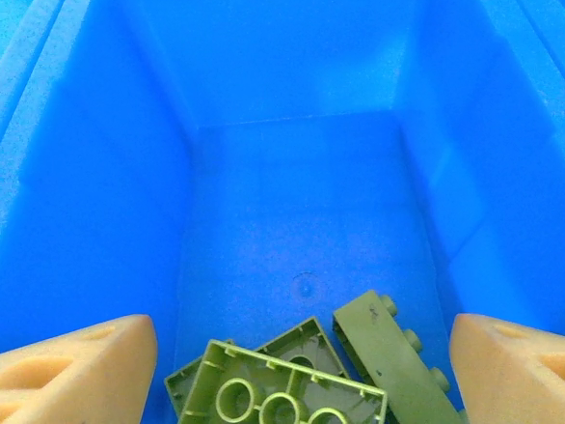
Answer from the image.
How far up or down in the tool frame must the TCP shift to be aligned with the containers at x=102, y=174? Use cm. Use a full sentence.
The up/down move of the end effector in its own frame that lines it up with the containers at x=102, y=174 is 2.1 centimetres up.
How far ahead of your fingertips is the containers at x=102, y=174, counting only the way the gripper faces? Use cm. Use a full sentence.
Along the tool axis, the containers at x=102, y=174 sit beyond the tool tip by 5.3 centimetres.
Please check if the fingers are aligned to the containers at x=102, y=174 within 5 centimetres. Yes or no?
No
